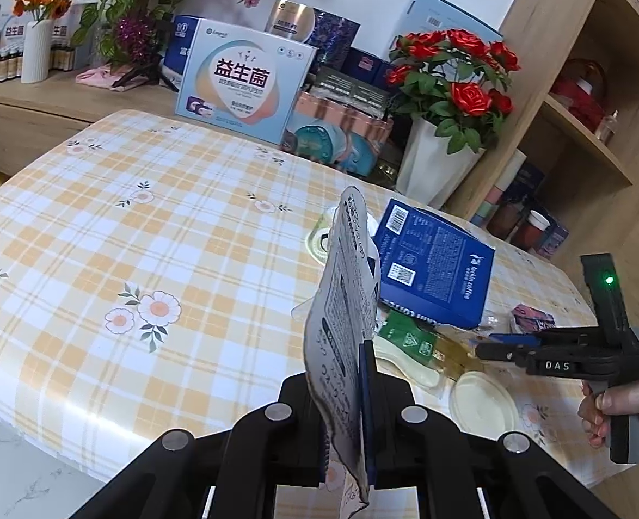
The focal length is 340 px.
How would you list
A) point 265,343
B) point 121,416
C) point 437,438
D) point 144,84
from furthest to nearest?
1. point 144,84
2. point 265,343
3. point 121,416
4. point 437,438

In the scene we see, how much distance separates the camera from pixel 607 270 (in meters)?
0.195

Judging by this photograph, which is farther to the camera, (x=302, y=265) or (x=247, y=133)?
(x=247, y=133)

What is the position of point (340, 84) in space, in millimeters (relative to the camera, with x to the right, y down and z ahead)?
(45, -415, 717)

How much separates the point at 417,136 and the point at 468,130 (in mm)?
136

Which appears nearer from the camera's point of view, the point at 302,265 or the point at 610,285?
the point at 610,285

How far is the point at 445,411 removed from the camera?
28.8 cm

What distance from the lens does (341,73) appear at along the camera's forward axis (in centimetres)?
76.7

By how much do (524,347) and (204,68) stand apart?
2.494ft

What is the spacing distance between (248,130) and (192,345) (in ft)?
1.893

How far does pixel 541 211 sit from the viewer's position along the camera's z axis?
880 mm

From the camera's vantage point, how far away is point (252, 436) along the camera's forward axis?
67 millimetres

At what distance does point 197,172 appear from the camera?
0.459 metres

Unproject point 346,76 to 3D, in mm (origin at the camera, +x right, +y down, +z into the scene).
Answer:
(59, -443, 726)

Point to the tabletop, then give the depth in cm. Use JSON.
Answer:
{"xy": [129, 238], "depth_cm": 31.5}

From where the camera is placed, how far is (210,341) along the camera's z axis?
0.871ft

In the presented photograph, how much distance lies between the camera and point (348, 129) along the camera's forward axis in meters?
0.621

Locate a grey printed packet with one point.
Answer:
[341,336]

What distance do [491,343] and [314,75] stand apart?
2.264 feet
